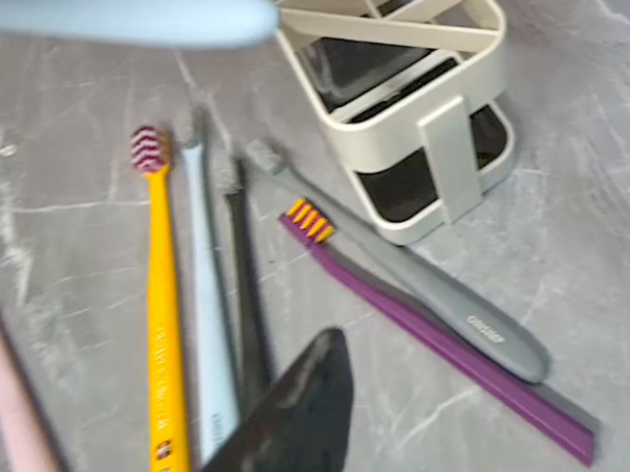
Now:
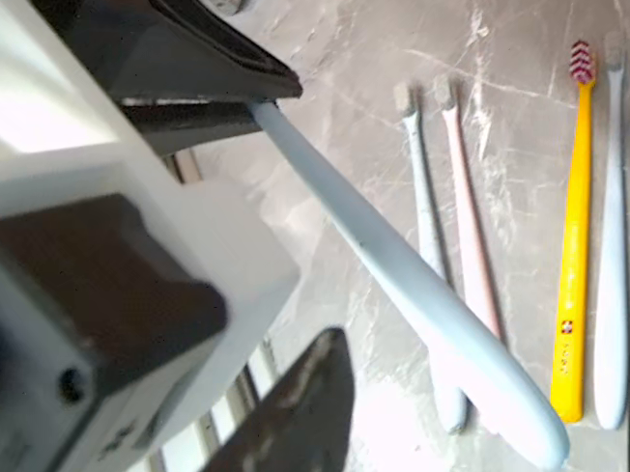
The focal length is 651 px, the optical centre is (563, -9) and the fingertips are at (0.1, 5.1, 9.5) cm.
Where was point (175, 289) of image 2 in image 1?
out of view
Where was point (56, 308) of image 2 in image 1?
out of view
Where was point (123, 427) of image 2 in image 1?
out of view
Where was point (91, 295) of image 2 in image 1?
out of view
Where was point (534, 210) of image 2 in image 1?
[106, 338]
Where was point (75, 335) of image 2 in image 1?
out of view
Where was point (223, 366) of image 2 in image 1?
out of view
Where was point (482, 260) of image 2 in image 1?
[36, 427]
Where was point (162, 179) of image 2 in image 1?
out of view
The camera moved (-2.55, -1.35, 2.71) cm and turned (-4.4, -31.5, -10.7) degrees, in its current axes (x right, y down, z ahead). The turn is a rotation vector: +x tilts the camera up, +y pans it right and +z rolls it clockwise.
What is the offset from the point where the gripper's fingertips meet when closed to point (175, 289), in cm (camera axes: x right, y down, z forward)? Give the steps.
Same point in image 1: out of view, so can't triangulate
Depth ≈ 9.7 cm
Right of the camera ≈ -5.8 cm
Down from the camera ≈ 4.1 cm
Offset = (right, down, depth) - fingertips = (-5.8, 4.1, 9.7) - (0.1, 5.1, 9.5) = (-5.9, -1.0, 0.2) cm
Between the fingers? no
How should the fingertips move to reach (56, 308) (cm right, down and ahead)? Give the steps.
Same point in image 1: out of view, so can't triangulate
Depth ≈ 8.7 cm
Right of the camera ≈ -6.8 cm
Down from the camera ≈ 4.0 cm
Offset = (right, down, depth) - fingertips = (-6.8, 4.0, 8.7) - (0.1, 5.1, 9.5) = (-6.9, -1.1, -0.8) cm
Between the fingers? no
